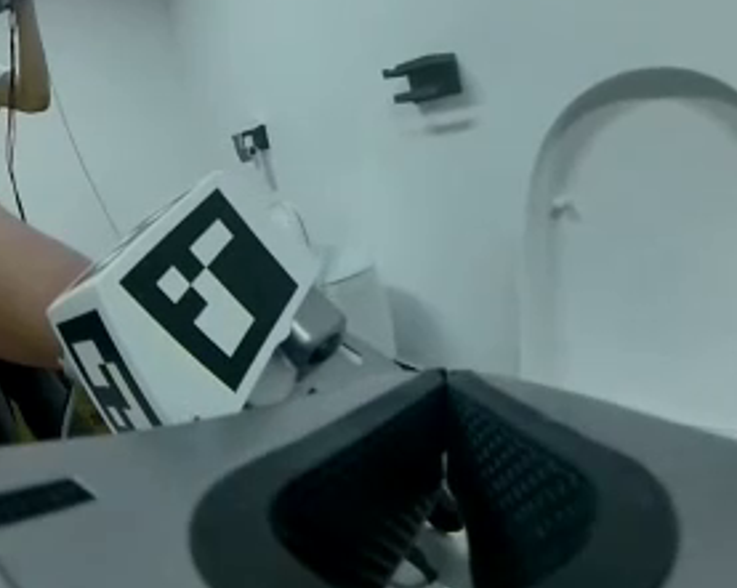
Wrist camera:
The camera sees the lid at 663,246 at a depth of 42.0 cm.
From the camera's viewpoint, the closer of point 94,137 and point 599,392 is point 599,392.
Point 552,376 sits 58.5 cm from the camera.
